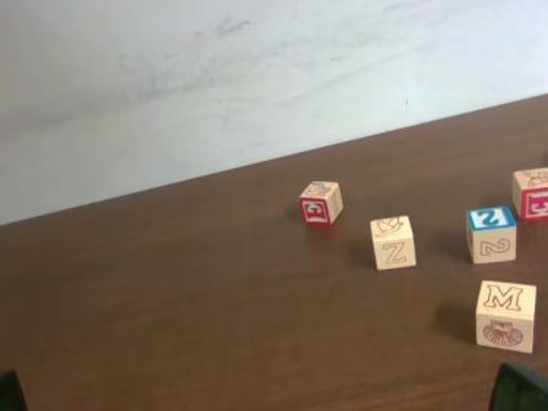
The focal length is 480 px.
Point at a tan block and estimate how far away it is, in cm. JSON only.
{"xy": [504, 310], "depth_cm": 27.6}
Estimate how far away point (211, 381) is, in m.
0.33
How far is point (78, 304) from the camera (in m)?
0.45
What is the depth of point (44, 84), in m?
0.57
